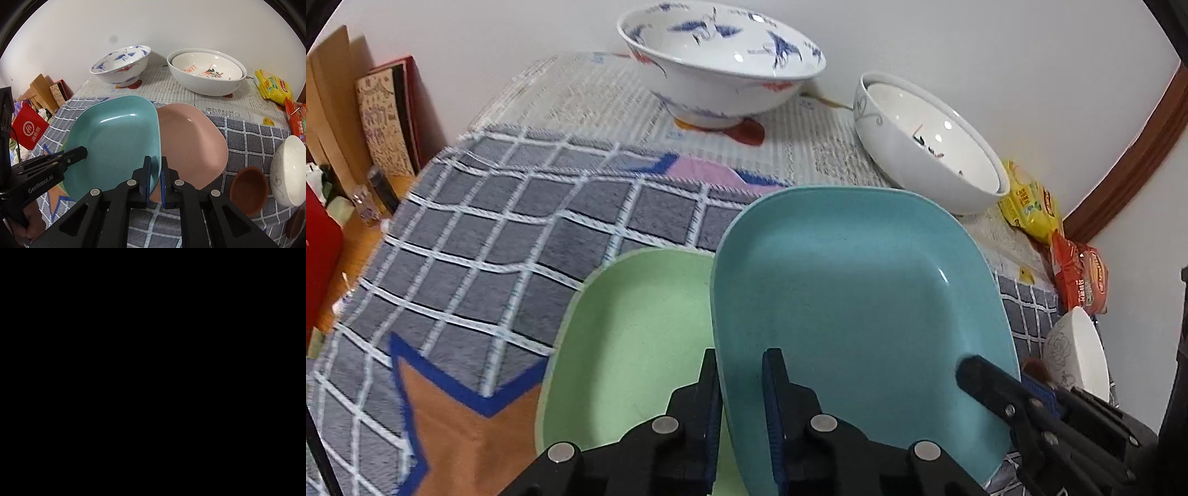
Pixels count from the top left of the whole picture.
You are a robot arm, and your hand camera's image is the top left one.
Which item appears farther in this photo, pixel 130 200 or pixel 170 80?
pixel 170 80

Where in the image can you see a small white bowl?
(289, 171)

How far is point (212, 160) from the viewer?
0.148 metres

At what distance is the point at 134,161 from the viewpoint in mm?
135

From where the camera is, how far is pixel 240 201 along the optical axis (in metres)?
0.110

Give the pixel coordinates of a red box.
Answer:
[28,128]

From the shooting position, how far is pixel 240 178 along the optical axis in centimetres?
11.9

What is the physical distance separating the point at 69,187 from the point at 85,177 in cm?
2.9

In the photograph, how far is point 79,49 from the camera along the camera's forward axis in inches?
13.58

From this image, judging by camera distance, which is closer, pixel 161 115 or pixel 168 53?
pixel 161 115

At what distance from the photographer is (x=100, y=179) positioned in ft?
0.435

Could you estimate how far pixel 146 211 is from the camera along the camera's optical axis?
0.416 ft

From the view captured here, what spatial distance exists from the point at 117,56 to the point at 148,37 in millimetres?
123

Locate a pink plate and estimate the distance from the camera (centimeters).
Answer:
(193,141), 18.0 centimeters

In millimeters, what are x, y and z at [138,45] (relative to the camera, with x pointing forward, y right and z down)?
(310, -56, -276)

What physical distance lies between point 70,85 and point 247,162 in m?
0.829

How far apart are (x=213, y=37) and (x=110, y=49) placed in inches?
14.06

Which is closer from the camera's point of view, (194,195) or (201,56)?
(194,195)

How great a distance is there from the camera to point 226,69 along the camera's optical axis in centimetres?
25.0

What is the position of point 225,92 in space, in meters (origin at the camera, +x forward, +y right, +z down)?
(0.196, 0.141, -0.075)
